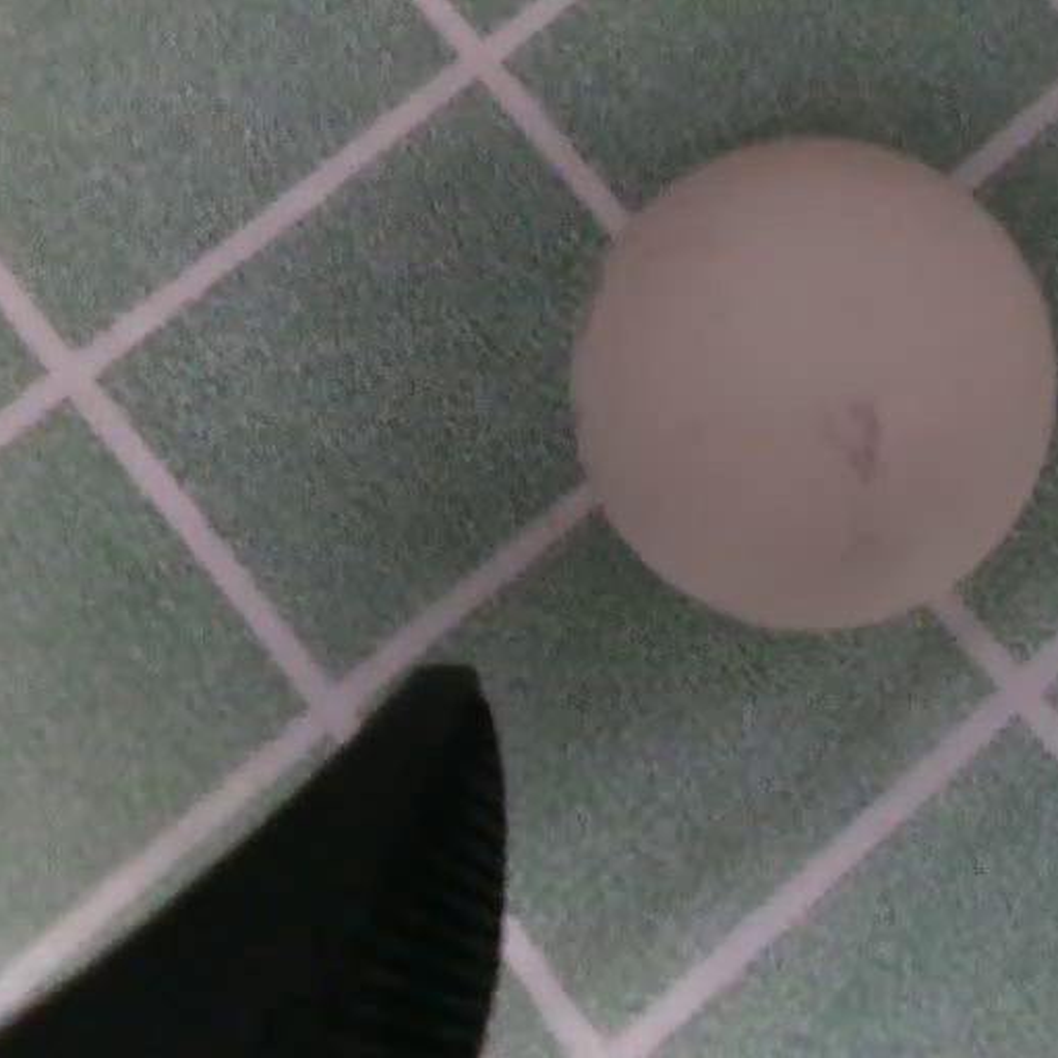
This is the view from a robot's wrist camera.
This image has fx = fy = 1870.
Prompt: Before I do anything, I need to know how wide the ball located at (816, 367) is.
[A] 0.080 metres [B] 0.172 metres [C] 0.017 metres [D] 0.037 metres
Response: D

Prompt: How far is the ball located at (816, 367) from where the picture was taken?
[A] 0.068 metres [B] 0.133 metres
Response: B

